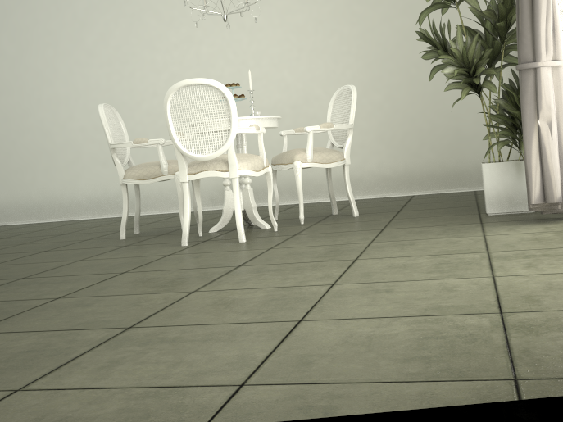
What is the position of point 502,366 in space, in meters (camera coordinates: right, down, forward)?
(0.51, 0.35, 1.68)

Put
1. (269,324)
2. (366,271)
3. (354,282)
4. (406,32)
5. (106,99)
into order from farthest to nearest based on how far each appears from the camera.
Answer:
(106,99) > (406,32) > (366,271) > (354,282) > (269,324)

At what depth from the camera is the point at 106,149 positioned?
8323 mm

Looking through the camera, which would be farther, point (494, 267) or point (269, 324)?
point (494, 267)

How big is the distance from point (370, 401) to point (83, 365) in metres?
0.89

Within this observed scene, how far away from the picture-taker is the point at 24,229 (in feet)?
25.4

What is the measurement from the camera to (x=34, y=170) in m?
8.57

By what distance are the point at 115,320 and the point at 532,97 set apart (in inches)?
109

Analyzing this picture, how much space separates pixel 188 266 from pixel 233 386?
6.84 ft

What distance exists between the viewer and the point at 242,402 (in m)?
1.62

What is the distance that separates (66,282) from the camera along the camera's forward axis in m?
3.65

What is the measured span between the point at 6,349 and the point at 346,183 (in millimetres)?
3677

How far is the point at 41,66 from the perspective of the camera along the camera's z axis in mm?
8430

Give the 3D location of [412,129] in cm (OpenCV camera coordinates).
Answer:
(137, -85, 745)

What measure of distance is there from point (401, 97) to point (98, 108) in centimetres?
328

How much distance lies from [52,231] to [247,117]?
2834 mm

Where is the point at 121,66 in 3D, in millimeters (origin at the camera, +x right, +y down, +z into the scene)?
(-1818, -1639, 8189)

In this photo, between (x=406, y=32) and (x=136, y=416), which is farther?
(x=406, y=32)

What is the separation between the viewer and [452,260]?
3.19 m

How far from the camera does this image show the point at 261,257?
3872 millimetres

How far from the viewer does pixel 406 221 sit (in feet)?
16.4

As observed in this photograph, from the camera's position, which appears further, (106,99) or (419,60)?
(106,99)

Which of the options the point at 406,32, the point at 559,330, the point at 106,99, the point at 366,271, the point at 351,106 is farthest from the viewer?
the point at 106,99
